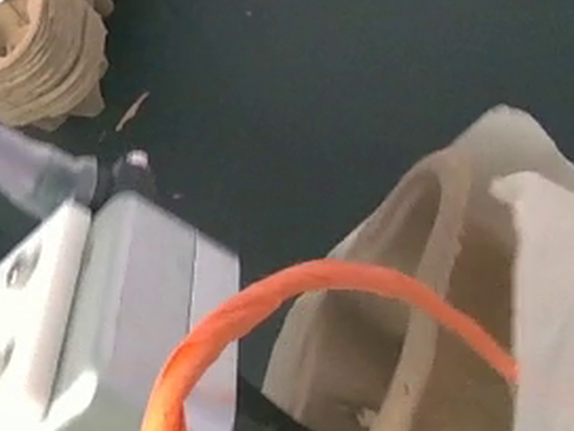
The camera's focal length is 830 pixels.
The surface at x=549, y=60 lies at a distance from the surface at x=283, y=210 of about 182 mm.
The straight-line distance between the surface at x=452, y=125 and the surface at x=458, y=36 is 67 mm.
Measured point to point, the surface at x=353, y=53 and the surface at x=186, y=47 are 146 mm apart.
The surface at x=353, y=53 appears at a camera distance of 593 mm.
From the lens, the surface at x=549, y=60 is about 529 mm away.
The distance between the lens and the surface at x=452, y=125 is 535 mm.
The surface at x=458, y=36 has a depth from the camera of 563 mm.
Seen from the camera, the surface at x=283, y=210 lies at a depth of 556 mm.
